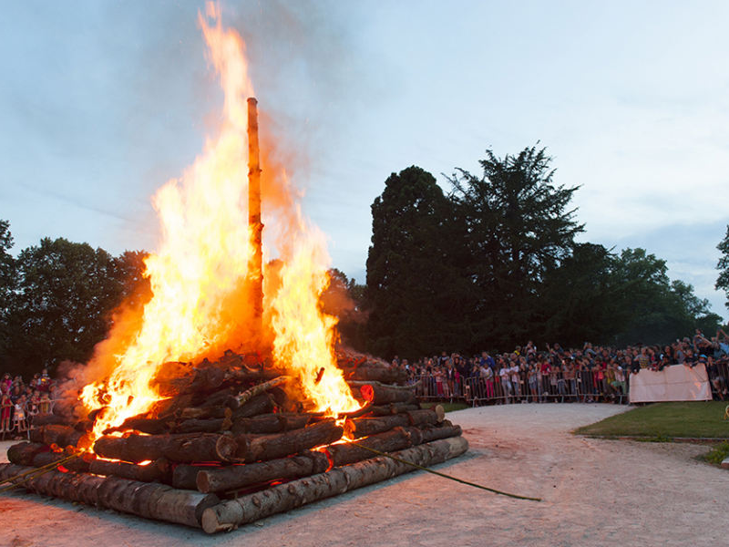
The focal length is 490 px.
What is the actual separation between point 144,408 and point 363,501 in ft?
12.3

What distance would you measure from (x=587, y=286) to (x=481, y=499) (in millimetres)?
23466

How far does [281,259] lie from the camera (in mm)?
11310

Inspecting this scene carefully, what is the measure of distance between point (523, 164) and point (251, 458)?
29723mm

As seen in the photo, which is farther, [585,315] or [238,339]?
[585,315]

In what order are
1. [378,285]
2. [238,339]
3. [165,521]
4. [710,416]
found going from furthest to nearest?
[378,285], [710,416], [238,339], [165,521]

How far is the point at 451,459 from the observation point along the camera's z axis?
30.9 ft

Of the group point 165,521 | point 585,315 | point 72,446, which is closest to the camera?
point 165,521

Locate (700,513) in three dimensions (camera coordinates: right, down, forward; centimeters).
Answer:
(371, 265, 532)

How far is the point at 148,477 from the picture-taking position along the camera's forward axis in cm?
641

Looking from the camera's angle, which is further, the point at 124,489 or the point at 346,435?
the point at 346,435

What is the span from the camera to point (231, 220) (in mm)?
10343

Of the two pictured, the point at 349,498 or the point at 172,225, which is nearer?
the point at 349,498

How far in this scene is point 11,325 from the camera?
3511cm

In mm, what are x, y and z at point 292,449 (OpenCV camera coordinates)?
(-985, 2436, 6813)

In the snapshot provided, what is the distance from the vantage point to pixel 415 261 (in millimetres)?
32196

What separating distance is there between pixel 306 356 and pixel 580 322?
887 inches

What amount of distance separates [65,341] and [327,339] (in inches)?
1351

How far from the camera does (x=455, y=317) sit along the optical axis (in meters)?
30.8

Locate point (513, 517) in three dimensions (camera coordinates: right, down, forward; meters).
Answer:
(1.73, 2.83, 5.64)

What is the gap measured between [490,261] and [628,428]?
68.3 feet

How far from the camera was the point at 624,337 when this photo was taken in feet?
192

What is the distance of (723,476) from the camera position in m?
6.86
